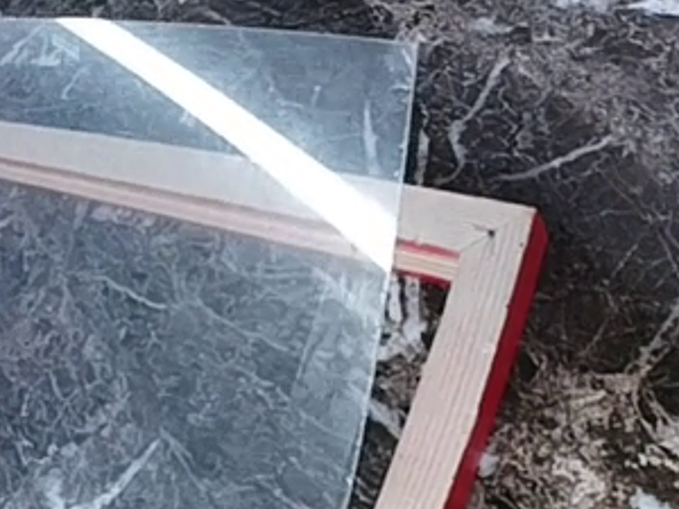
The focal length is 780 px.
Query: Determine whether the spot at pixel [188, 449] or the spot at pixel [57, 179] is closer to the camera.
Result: The spot at pixel [188, 449].
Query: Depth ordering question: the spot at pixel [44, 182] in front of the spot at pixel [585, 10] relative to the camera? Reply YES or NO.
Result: NO.
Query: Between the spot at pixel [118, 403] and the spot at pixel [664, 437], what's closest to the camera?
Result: The spot at pixel [664, 437].
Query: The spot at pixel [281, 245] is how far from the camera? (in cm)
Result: Roughly 23.7 cm.
